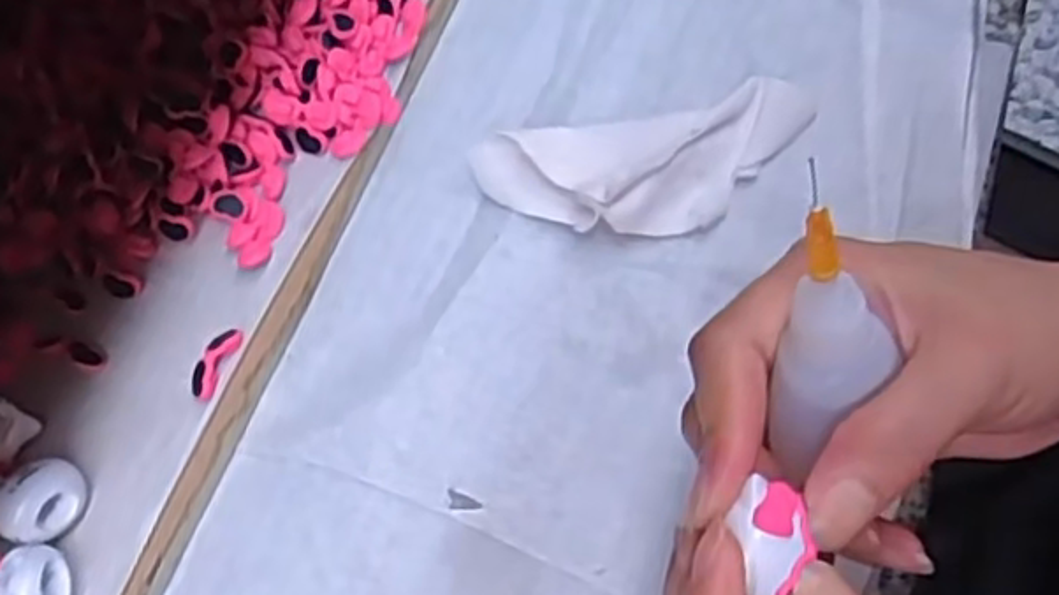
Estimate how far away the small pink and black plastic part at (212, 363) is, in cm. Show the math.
Opposite edges: (235, 328), (196, 398)
Real span ≈ 2.5 cm
Span in pixels = √((235 − 196)² + (398 − 328)²) = 80 px
Focal length ≈ 1050 px
Distance = focal length × real span / span in pixels = 1050 × 2.5 / 80 = 32.8 cm
